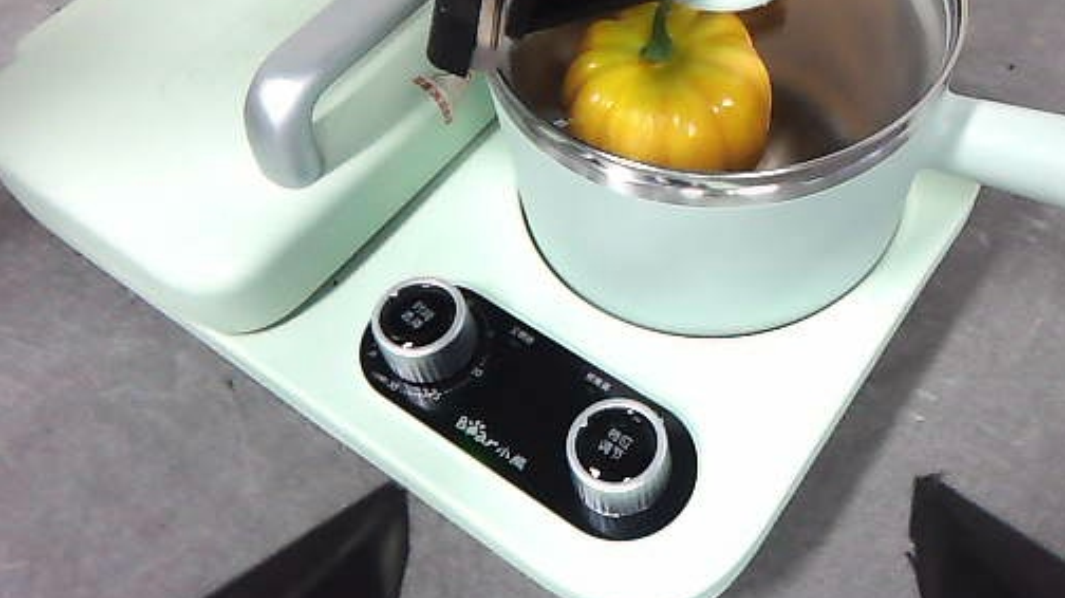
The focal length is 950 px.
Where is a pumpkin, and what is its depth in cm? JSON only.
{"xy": [668, 87], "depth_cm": 34.5}
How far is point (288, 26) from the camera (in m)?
0.390
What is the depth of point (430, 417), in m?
0.331
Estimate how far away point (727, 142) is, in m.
0.348
